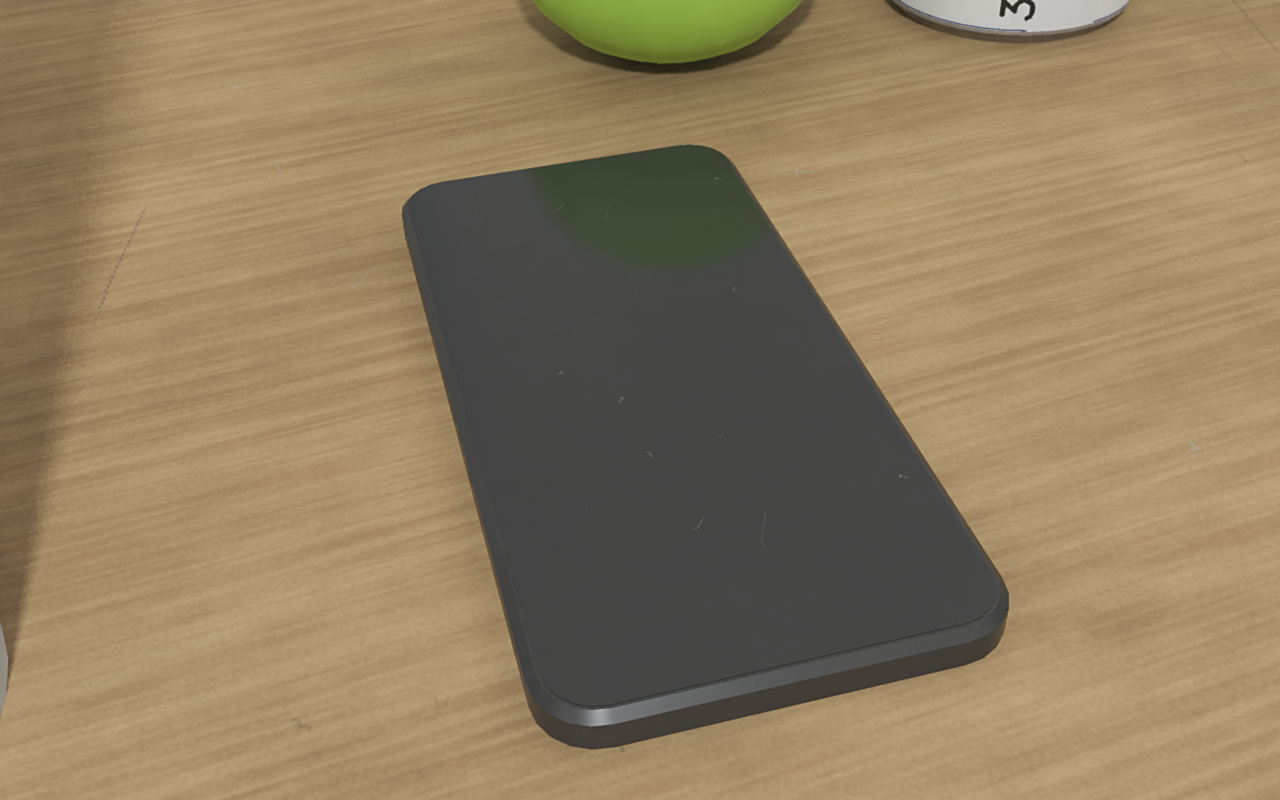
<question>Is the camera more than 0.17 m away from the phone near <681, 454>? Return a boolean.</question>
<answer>True</answer>
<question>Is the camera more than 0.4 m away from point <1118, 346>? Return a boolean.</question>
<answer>False</answer>
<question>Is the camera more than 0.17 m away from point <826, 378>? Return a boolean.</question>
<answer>True</answer>
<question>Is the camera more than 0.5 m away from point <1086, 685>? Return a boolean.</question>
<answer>False</answer>
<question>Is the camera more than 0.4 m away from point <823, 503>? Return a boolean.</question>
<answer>False</answer>
